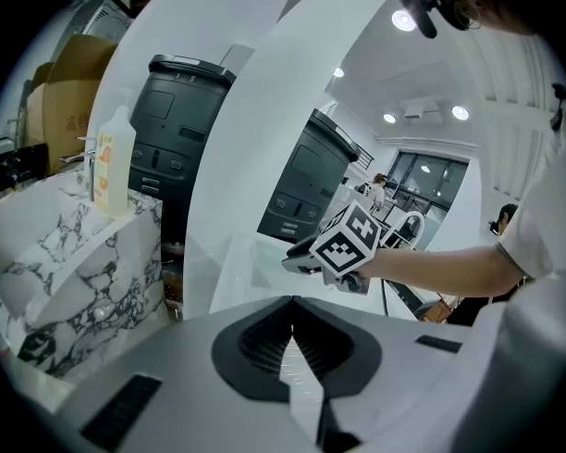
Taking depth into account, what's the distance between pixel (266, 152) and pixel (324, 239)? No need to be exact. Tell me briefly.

~28 cm

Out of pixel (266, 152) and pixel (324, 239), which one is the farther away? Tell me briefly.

Probably pixel (266, 152).

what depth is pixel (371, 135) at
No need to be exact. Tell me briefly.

Close to 525 cm.

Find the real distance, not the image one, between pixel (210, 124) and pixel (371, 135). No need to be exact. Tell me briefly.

approx 758 cm

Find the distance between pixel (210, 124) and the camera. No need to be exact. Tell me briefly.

52 cm from the camera.

